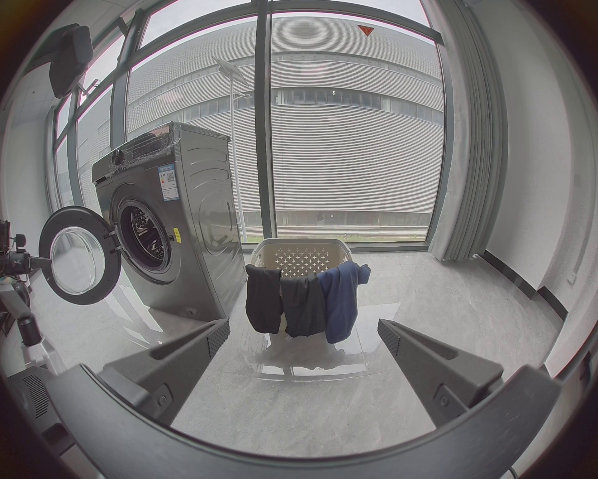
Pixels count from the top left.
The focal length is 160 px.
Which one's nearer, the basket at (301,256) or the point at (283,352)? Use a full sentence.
Of the basket at (301,256) and the point at (283,352), the one in front from the camera's view is the point at (283,352).
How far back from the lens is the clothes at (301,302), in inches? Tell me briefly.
The clothes at (301,302) sit 20.2 inches from the camera.
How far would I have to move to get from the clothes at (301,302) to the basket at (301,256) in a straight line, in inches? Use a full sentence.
The actual distance between the clothes at (301,302) and the basket at (301,256) is close to 11.2 inches.
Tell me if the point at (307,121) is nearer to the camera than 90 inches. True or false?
True.
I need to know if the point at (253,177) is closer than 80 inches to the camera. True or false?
True.
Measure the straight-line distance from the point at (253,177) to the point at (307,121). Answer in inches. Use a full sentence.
The Euclidean distance from the point at (253,177) to the point at (307,121) measures 21.6 inches.
